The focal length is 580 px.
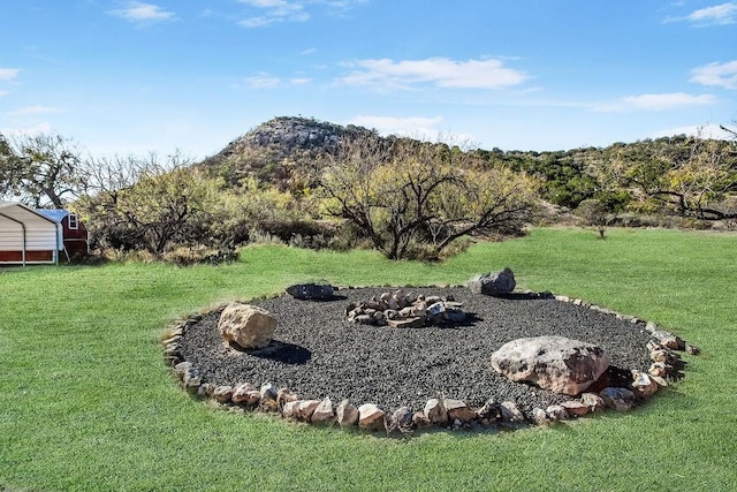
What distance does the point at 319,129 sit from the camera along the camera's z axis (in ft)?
148

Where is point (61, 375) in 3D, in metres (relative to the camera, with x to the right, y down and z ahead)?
(-3.19, 1.34, 6.00)

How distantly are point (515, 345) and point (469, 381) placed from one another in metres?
0.73

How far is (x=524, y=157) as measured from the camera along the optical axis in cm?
4172

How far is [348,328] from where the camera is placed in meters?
7.90

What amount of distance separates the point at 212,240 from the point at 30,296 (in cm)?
835

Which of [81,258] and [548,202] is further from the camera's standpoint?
[548,202]

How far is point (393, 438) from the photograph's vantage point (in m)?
4.70

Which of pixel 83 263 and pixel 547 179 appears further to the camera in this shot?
pixel 547 179

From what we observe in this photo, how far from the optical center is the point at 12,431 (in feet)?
15.3

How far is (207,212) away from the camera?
58.2ft

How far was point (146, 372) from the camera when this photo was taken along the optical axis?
20.1 feet

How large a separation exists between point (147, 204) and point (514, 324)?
40.8 feet

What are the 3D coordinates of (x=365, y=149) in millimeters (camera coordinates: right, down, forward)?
(-97, -3258, 19438)

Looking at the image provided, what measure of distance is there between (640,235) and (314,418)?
768 inches

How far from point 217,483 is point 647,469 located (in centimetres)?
307

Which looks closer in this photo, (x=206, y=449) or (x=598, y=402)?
(x=206, y=449)

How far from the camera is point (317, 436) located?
185 inches

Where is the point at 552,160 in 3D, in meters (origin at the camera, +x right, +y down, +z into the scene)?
(12.44, -5.77, 39.09)

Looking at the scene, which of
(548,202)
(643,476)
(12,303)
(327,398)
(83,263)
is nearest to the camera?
(643,476)

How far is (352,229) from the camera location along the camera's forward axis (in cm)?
1919

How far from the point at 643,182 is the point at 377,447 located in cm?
899

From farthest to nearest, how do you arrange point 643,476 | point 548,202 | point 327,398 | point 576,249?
point 548,202 → point 576,249 → point 327,398 → point 643,476
